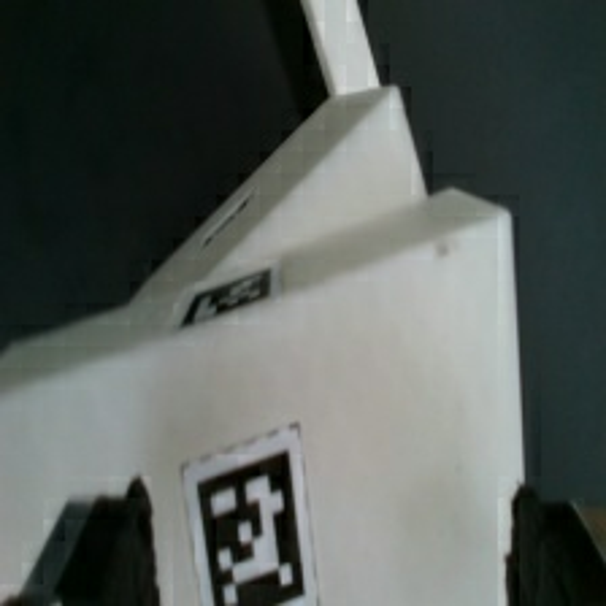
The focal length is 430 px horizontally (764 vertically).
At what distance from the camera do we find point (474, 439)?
90 millimetres

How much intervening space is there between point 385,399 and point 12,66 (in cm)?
23.5

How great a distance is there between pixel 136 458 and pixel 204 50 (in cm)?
17.6

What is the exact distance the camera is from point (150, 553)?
0.277 ft

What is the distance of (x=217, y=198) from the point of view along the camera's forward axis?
0.801 ft

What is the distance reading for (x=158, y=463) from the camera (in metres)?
0.09

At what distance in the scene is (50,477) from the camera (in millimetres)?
85

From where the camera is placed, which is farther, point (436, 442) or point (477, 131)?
point (477, 131)

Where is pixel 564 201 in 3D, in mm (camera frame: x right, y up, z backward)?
(156, 33, -261)

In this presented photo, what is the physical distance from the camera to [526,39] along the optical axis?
246mm

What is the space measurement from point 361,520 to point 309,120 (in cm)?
15.4

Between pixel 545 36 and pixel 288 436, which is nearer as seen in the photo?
pixel 288 436

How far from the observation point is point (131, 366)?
0.08m

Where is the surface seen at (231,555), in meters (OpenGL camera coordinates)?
(-0.016, -0.030, -0.090)

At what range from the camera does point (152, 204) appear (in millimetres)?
242

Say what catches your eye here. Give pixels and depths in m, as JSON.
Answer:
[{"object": "cabinet", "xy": [353, 353], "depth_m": 0.086}]

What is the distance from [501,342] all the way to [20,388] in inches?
3.77
